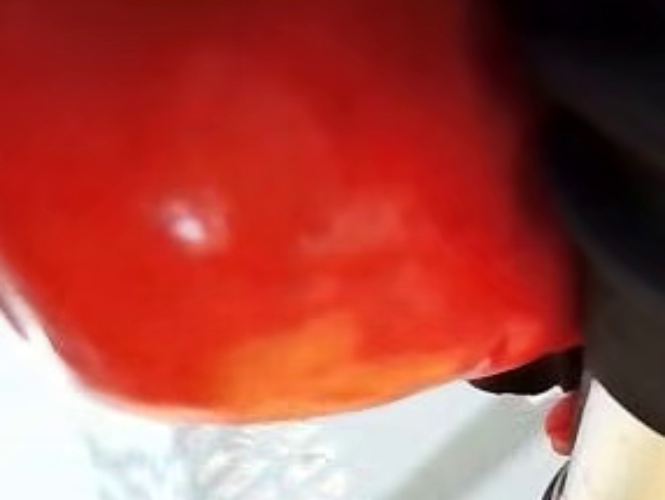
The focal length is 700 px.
real distance point column 163, row 205 to point column 191, row 496 = 28.5 cm.
real distance point column 347, row 368 to point column 454, row 89 = 2.8 cm.
real distance point column 84, row 287 to point column 635, row 463 = 6.1 cm.
